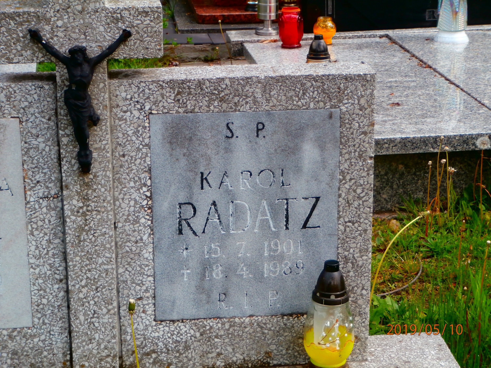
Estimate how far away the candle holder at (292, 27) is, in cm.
498.0
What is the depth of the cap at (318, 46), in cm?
413.0
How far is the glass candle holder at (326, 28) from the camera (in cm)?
503.0
